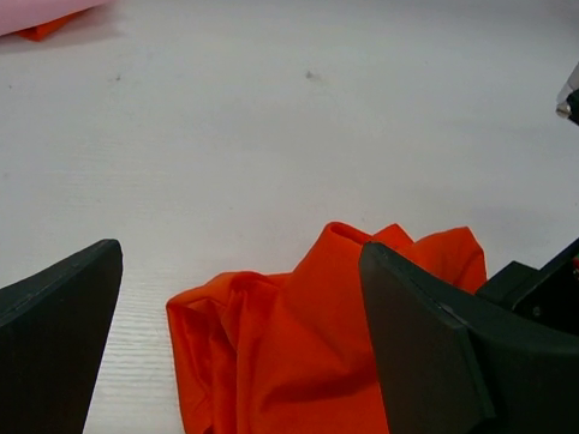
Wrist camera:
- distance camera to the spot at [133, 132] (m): 0.396
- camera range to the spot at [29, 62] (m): 0.422
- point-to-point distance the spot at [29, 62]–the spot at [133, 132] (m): 0.137
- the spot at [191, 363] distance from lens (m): 0.287
